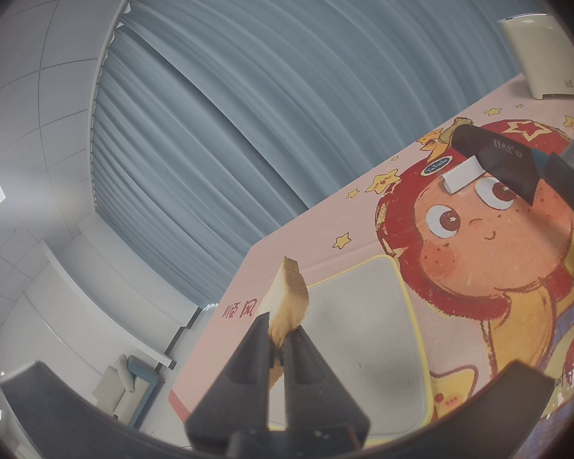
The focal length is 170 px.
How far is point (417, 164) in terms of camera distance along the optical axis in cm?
28.1

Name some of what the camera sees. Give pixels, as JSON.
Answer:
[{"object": "bread", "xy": [286, 301]}, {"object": "knife", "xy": [491, 161]}, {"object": "toaster", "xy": [544, 55]}]

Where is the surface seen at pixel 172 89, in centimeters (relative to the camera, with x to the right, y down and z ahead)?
(-72.0, -89.3, 77.3)

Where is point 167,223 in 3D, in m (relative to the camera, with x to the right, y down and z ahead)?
(-1.283, -0.059, 1.619)

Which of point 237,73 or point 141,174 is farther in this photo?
point 141,174

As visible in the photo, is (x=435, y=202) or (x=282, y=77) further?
(x=282, y=77)

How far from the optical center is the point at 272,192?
1.067 metres

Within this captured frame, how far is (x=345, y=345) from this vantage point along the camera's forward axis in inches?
6.02

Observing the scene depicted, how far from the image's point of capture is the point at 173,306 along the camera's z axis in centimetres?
271.0

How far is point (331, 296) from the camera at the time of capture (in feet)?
0.717

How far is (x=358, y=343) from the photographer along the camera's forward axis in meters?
0.145

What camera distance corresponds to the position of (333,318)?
19.0cm

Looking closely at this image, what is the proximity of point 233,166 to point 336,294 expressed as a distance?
3.345 ft

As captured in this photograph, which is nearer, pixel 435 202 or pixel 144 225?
pixel 435 202

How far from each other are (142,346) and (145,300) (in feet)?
3.062

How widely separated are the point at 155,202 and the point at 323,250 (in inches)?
72.19

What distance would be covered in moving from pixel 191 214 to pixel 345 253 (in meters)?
1.513

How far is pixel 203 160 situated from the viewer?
1058mm
